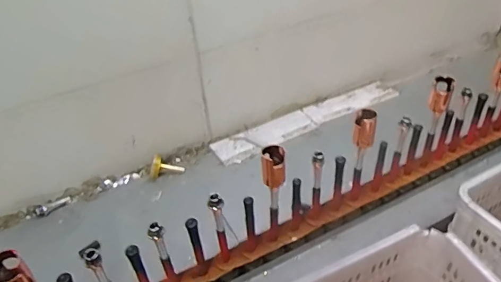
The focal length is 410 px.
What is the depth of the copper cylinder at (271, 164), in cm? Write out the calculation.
Edges: (272, 145), (273, 188)
Physical span ~ 7.7 cm
Apparent span = sqrt((273 - 272)**2 + (188 - 145)**2) = 43 px
Depth = focal length * physical span / apparent span = 410 * 7.7 / 43 = 73.4 cm
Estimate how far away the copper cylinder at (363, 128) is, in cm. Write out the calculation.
Edges: (367, 108), (362, 148)
Physical span ~ 7.8 cm
Apparent span = sqrt((367 - 362)**2 + (148 - 108)**2) = 40 px
Depth = focal length * physical span / apparent span = 410 * 7.8 / 40 = 80.0 cm
